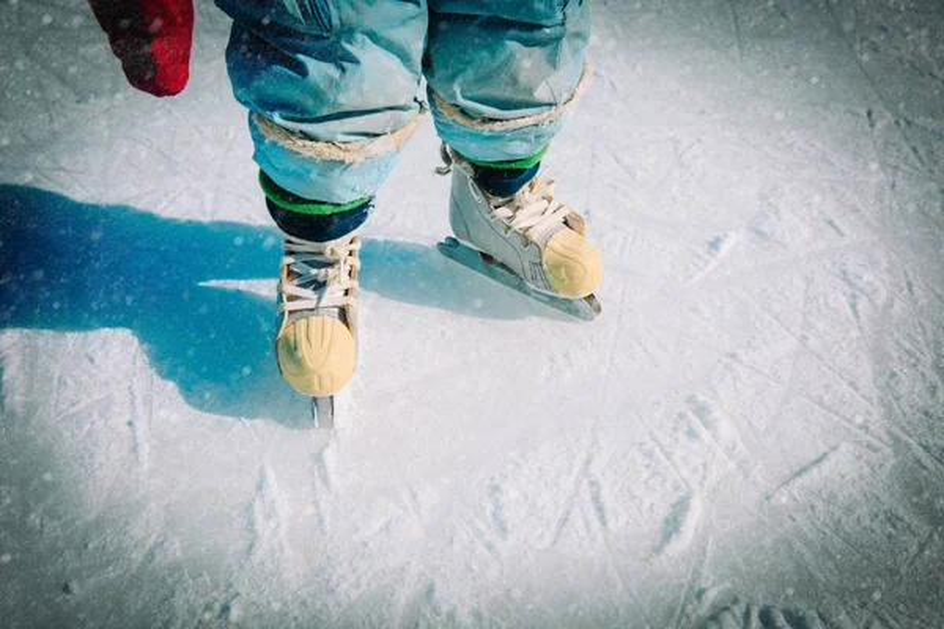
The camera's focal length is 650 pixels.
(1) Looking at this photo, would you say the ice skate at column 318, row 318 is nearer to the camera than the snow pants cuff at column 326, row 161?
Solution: No.
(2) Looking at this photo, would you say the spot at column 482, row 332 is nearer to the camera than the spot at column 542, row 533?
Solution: No.
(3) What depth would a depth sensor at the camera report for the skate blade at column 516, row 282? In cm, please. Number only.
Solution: 73.6
